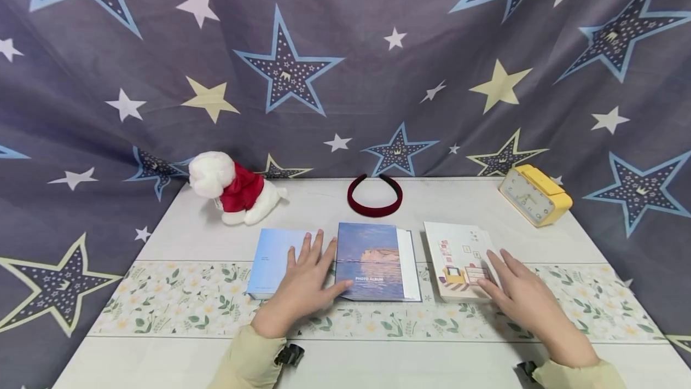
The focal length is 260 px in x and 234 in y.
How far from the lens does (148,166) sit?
0.633 m

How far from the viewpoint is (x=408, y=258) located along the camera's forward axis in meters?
0.546

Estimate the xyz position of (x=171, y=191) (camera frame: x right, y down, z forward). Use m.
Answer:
(-0.457, -0.010, 0.710)

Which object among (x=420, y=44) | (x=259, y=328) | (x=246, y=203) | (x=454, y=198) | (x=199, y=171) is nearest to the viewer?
(x=259, y=328)

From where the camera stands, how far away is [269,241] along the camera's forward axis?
1.801ft

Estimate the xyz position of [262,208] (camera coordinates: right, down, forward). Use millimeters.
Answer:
(-197, 38, 635)

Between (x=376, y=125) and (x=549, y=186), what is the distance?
15.58 inches

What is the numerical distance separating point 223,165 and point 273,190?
5.35 inches

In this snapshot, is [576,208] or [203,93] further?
[576,208]

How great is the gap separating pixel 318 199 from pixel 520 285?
466 millimetres

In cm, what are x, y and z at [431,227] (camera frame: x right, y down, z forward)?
(18.3, 7.9, 55.9)

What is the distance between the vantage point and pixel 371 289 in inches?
19.10

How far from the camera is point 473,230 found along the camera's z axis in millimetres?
575

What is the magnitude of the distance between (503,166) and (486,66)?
30.7 centimetres

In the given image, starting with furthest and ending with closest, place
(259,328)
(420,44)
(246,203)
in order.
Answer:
(246,203) → (420,44) → (259,328)

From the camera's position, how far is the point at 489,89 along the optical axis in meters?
0.540

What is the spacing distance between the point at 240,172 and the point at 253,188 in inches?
1.90

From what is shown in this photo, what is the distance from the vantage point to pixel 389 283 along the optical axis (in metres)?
0.495

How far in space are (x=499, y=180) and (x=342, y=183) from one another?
426 mm

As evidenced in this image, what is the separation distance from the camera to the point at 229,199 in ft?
1.931

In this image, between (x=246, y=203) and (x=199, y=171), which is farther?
(x=246, y=203)

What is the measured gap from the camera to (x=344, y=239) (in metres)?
0.559

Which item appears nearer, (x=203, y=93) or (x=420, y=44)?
(x=420, y=44)
